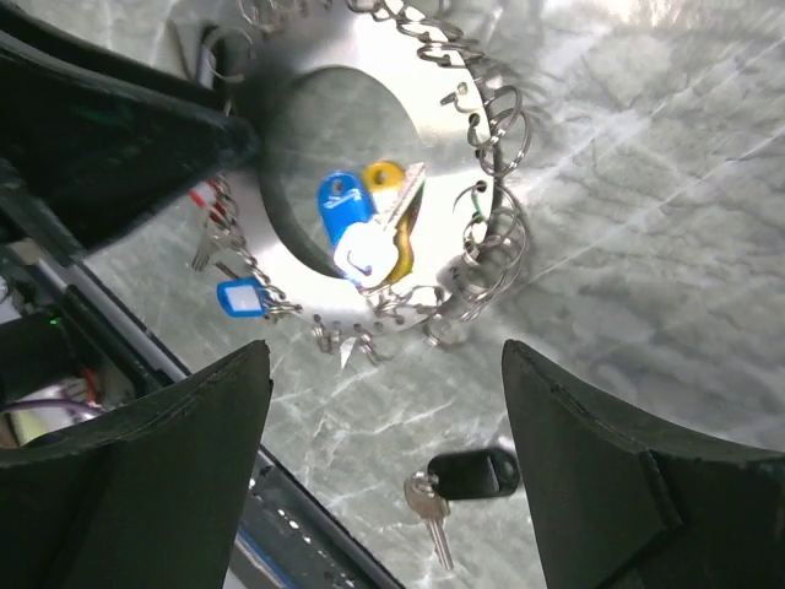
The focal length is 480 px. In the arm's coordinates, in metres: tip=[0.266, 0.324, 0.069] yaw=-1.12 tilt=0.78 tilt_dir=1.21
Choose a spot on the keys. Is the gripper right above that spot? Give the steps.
Keys: at (355, 220)
Going straight down, the gripper lands at: (469, 299)
Offset right in the image ≈ -0.045 m
Offset up in the image ≈ 0.029 m
Image right, in the arm's axes = (cos(yaw), sin(yaw)) = (cos(-1.12), sin(-1.12)) = (0.436, -0.900)
Image up, in the arm's axes = (-sin(yaw), cos(yaw)) = (0.900, 0.436)
Move = offset right × image right + offset up × image up = -0.045 × (0.436, -0.900) + 0.029 × (0.900, 0.436) = (0.006, 0.053) m
New position = tip + move = (0.266, 0.324) + (0.006, 0.053) = (0.272, 0.377) m
Distance to move = √(0.006² + 0.053²) = 0.053 m
Lined up (within 0.02 m)? 0.053 ≥ 0.02, so no
